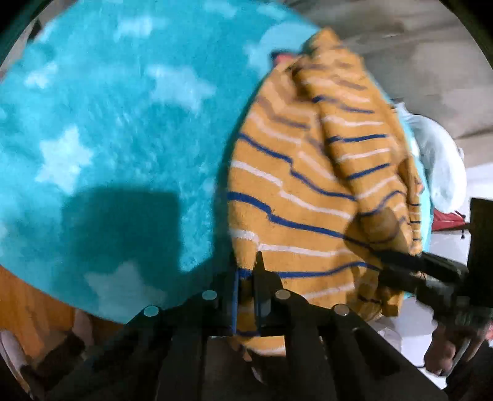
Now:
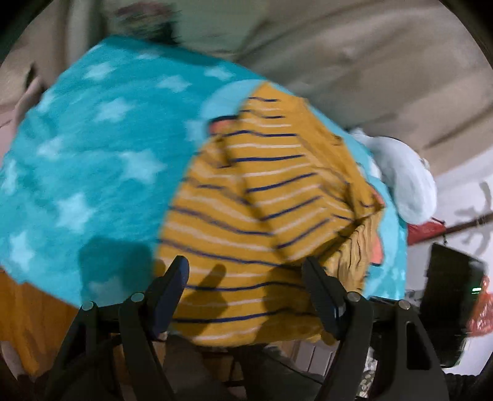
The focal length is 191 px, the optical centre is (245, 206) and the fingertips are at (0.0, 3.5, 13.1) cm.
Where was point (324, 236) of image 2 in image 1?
[393, 209]
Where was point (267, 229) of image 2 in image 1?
[349, 191]
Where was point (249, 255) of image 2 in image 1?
[332, 225]
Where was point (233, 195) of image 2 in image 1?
[314, 140]
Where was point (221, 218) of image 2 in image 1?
[303, 170]
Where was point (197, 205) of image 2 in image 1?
[276, 143]
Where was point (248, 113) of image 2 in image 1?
[321, 52]
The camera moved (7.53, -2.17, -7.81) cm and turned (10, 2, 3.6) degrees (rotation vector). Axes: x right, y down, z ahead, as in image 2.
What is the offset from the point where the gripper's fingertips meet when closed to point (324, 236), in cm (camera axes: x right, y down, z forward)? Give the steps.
Same point in image 1: (393, 209)
Lens distortion: too large to triangulate
Depth by eye ≈ 29.8 cm
Right of the camera ≈ 13.3 cm
Down from the camera ≈ 4.9 cm
From the fingertips = (right, down, depth) - fingertips = (13.3, 4.9, 29.8) - (0.0, 3.5, 13.1) = (13.3, 1.4, 16.7) cm
Would the fingertips close on that exact spot? no
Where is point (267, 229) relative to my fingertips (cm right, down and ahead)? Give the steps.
Same point in image 1: (349, 191)
Lens distortion: too large to triangulate
Depth by eye ≈ 26.4 cm
Right of the camera = (x - centre x) × depth / focal length = (267 - 245) × 26.4 / 191 = 3.0 cm
Down from the camera = (y - centre y) × depth / focal length = (229 - 206) × 26.4 / 191 = 3.2 cm
From the fingertips = (right, down, depth) - fingertips = (3.0, 3.2, 26.4) - (0.0, 3.5, 13.1) = (3.0, -0.3, 13.3) cm
Would the fingertips close on that exact spot? no
